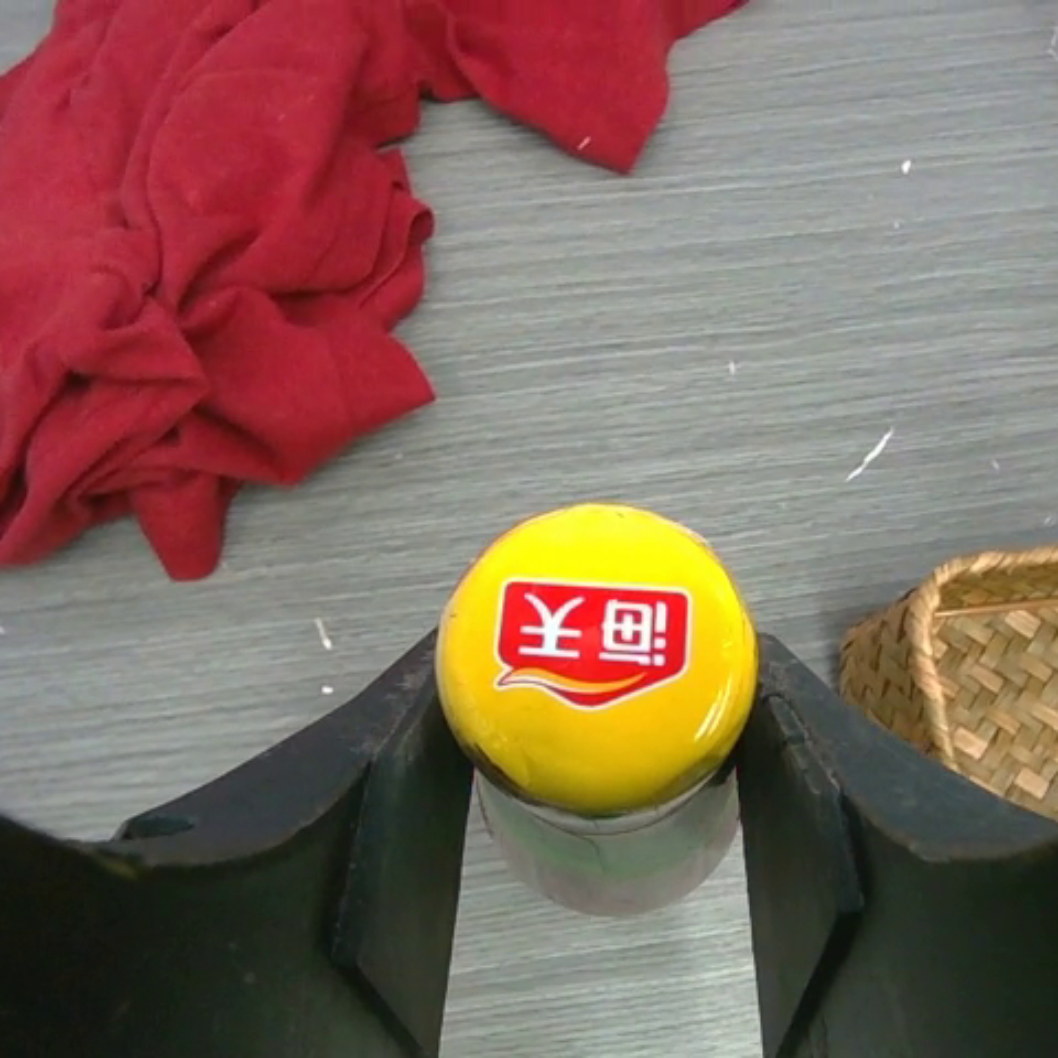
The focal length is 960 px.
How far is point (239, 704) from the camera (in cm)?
28.7
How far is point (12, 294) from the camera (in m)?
0.268
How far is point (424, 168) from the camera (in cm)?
35.4
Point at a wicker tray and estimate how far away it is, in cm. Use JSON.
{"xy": [1023, 666], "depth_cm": 29.3}
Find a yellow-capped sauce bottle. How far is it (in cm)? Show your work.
Pixel: (594, 640)
Opposite edges: (444, 709), (748, 709)
Size in pixels = 748 - 444 = 304 px
Actual size ~ 3.5 cm
Depth = focal length * actual size / size in pixels = 960 * 3.5 / 304 = 11.1 cm
